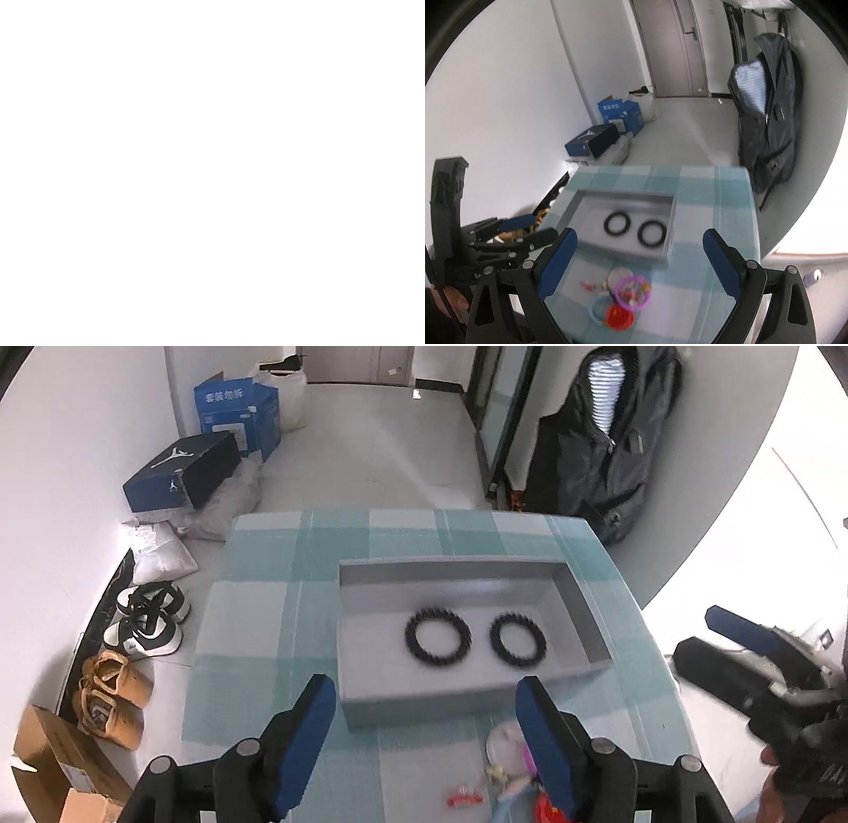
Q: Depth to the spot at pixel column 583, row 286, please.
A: 21.5 centimeters
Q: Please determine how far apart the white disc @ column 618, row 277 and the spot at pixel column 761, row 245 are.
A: 59.1 centimeters
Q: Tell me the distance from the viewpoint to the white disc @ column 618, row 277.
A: 21.9 centimeters
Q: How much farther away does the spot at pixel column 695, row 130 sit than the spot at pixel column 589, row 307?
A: 116.0 centimeters
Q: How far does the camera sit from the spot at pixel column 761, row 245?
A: 48.8 centimeters
